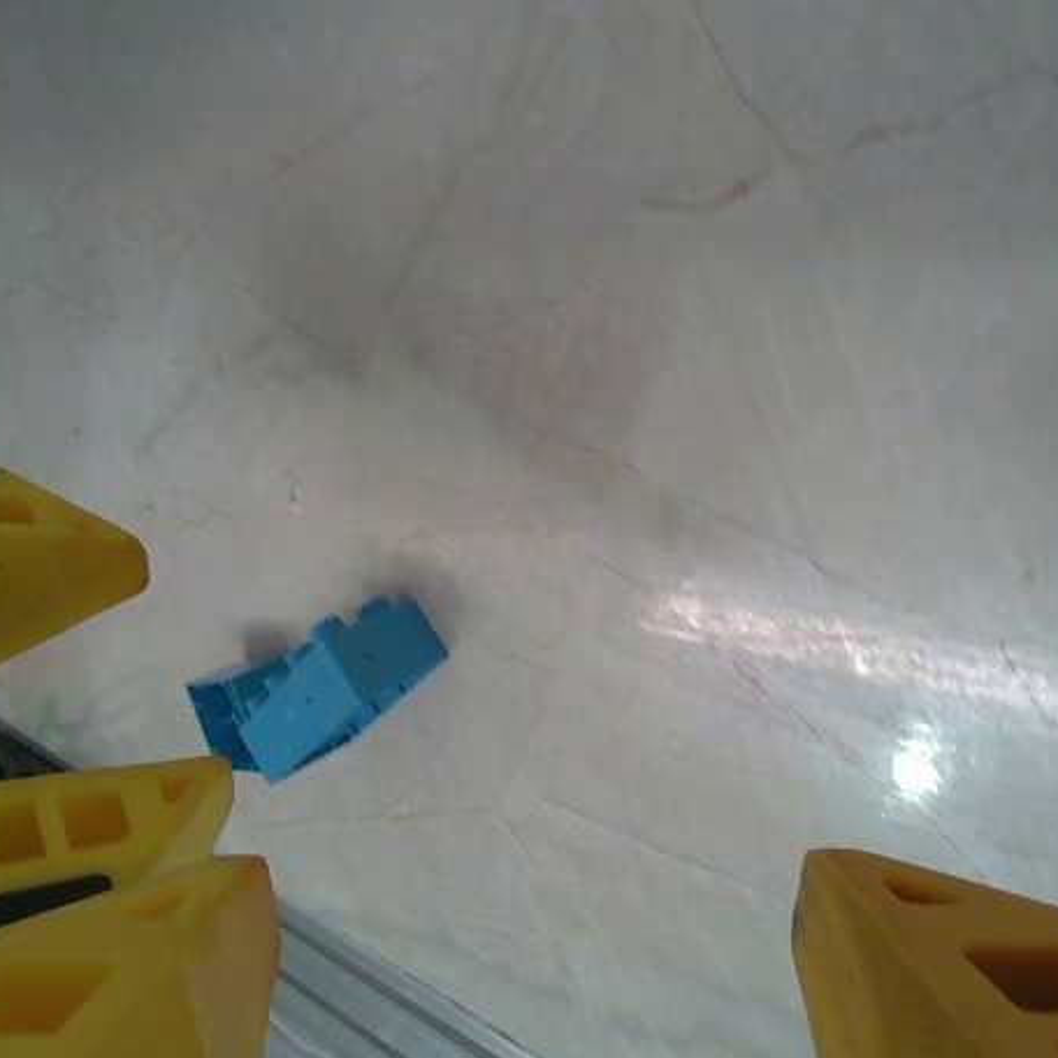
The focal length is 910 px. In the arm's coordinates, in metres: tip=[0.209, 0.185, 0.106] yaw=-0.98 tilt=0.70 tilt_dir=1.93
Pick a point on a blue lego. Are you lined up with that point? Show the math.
Blue lego: pixel (279, 713)
Going straight down, the gripper lands at: (871, 620)
Offset right in the picture ≈ -0.145 m
Offset up in the picture ≈ -0.052 m
Picture right, in the arm's axes = (cos(yaw), sin(yaw)) = (cos(-0.98), sin(-0.98)) = (0.557, -0.830)
Picture up, in the arm's axes = (-sin(yaw), cos(yaw)) = (0.830, 0.557)
Move = offset right · picture right + offset up · picture up = -0.145 · (0.557, -0.830) + (-0.052) · (0.830, 0.557) = (-0.124, 0.091) m
New position = tip + move = (0.209, 0.185) + (-0.124, 0.091) = (0.085, 0.276) m
Distance to move = √((-0.124)² + 0.091²) = 0.154 m
Lined up (within 0.02 m)? 0.154 ≥ 0.02, so no
